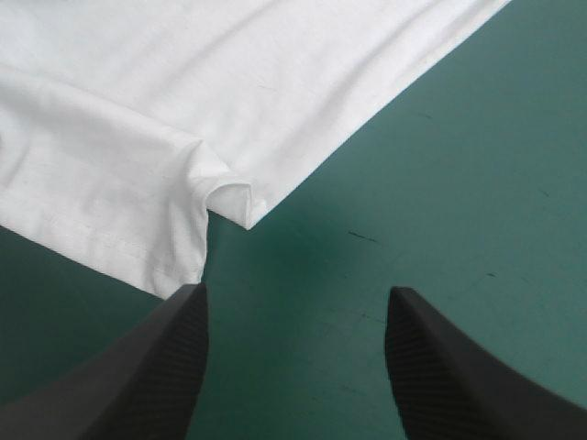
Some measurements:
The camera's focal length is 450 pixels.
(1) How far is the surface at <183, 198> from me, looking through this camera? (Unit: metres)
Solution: 0.237
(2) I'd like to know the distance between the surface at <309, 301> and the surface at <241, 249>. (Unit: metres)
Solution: 0.050
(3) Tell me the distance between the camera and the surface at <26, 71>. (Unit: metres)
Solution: 0.258
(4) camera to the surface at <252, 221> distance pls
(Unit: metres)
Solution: 0.261
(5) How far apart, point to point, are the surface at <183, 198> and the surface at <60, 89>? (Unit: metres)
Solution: 0.095
